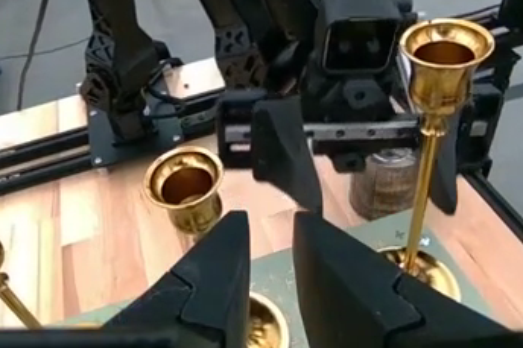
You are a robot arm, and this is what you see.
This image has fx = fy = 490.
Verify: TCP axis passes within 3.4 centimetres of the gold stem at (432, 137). No
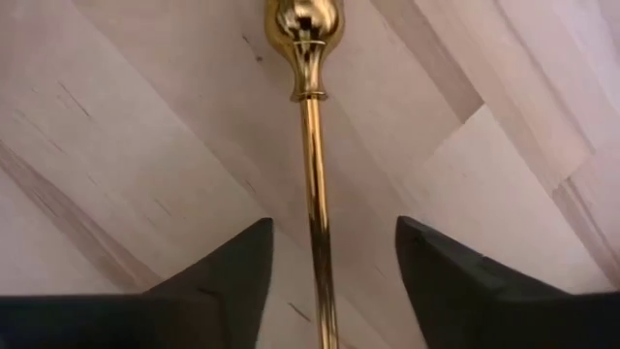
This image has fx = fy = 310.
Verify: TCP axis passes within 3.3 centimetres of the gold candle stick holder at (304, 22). No
